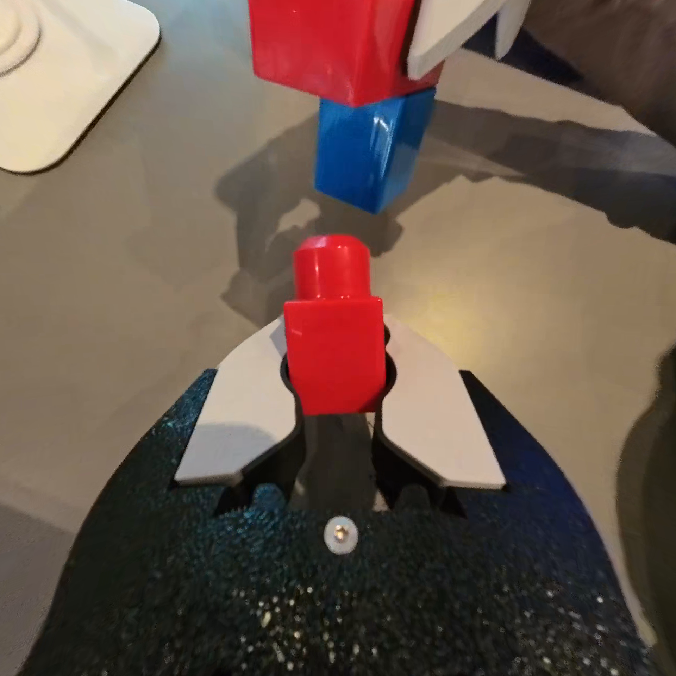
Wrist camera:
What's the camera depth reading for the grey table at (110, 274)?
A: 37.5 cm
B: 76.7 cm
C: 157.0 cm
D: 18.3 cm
D

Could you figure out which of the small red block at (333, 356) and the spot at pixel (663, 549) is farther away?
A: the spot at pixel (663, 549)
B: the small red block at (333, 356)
A

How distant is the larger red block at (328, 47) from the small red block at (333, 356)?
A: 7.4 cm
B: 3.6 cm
A

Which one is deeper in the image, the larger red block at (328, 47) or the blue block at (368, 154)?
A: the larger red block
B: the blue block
B

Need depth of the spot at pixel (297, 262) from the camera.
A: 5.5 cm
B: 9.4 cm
B

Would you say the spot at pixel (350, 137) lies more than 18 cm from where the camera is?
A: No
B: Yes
A

